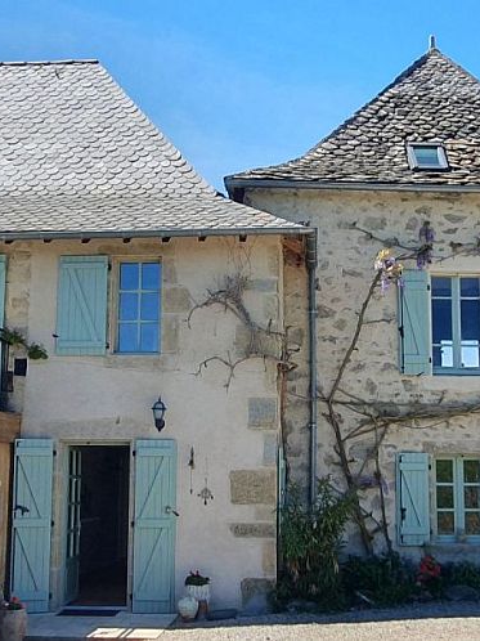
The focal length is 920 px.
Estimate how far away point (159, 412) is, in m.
9.40
